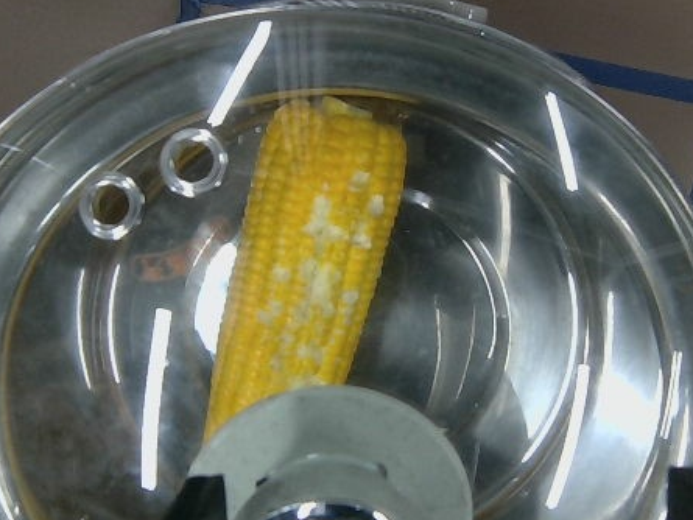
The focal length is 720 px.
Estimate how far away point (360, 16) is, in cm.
19.8
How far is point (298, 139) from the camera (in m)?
0.235
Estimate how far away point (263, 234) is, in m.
0.245
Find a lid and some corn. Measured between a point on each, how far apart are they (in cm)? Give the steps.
Lid: at (556, 318), depth ≈ 28.4 cm
Corn: at (330, 162), depth ≈ 23.6 cm
Difference in the image plane ≈ 10.2 cm
Depth difference = 28.4 − 23.6 = 4.8 cm
Distance = √(difference in the image plane² + depth difference²) = √(10.2² + 4.8²) = 11.3 cm
